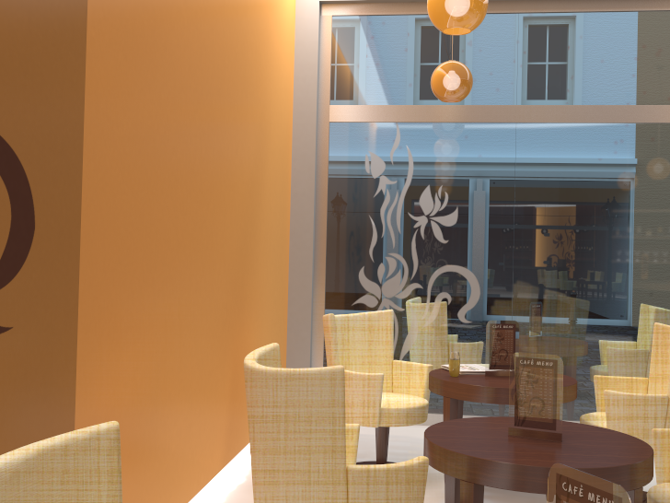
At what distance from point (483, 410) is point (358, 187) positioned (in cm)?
210

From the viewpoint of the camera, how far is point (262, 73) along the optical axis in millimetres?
5638

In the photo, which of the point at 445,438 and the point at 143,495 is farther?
the point at 143,495

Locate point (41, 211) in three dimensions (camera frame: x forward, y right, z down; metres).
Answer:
(2.55, -0.92, -0.13)

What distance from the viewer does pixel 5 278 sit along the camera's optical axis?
235 cm

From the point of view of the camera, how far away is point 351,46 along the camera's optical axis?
6847mm

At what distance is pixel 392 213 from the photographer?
268 inches

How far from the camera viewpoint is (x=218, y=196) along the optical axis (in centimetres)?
459

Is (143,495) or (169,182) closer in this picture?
(143,495)

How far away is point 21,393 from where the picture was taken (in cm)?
246

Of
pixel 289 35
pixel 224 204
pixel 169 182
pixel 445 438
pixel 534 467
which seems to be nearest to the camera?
pixel 534 467

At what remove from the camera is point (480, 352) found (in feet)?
22.0

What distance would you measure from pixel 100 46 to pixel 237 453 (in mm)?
3045

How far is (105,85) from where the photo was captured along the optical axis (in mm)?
3006

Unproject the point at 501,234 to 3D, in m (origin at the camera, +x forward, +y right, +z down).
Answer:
(6.68, 1.36, -0.14)

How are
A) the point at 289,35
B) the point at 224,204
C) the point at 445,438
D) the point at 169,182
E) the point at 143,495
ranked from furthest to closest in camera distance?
the point at 289,35, the point at 224,204, the point at 169,182, the point at 143,495, the point at 445,438

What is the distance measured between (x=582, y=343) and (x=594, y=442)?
3.52 meters

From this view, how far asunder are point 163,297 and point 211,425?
3.77 ft

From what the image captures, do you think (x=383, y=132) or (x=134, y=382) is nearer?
(x=134, y=382)

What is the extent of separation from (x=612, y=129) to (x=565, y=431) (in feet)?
12.6

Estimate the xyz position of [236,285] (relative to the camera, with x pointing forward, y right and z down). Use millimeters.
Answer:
(5068, -609, 208)

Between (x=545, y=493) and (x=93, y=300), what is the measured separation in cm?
173

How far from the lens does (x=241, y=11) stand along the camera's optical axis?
500 cm
